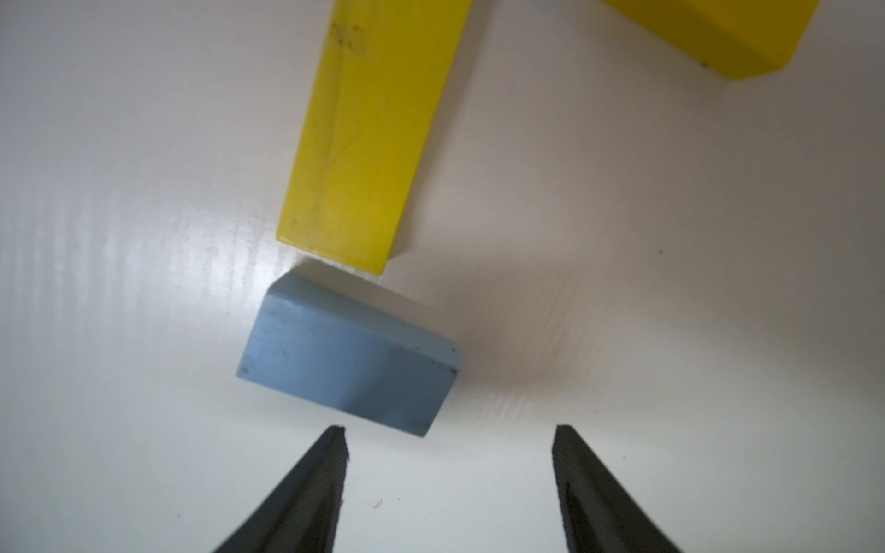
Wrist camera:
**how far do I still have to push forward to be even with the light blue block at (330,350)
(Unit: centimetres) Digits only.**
1.0

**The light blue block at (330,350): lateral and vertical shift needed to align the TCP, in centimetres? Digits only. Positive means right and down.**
(-3.5, -2.8)

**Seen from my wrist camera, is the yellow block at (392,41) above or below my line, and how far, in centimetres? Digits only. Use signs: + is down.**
-10.1

